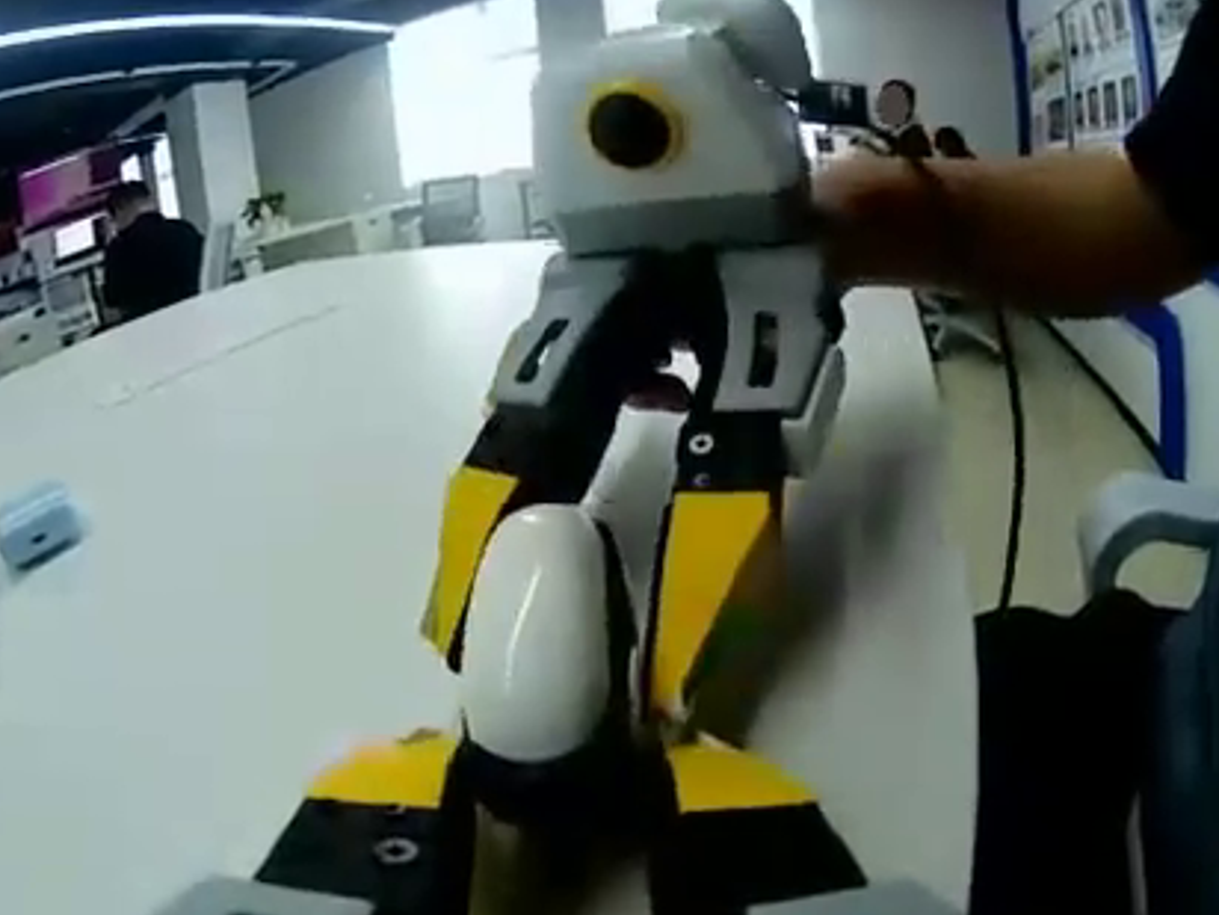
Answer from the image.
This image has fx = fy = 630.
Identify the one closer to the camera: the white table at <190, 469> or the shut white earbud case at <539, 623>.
The shut white earbud case

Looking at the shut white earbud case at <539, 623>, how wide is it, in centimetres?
About 2.4 centimetres

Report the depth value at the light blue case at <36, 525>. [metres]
About 0.211 metres

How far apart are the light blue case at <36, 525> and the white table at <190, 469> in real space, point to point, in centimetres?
About 9.4 centimetres

